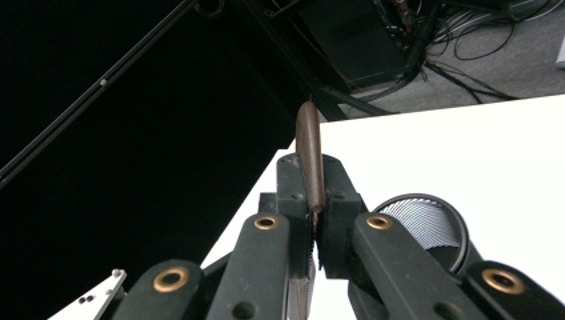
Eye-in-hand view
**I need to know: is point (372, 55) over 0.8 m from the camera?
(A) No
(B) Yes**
B

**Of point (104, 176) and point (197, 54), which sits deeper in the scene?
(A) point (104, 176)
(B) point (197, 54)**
B

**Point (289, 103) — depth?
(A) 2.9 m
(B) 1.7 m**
B

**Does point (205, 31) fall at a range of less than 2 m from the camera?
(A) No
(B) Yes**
B

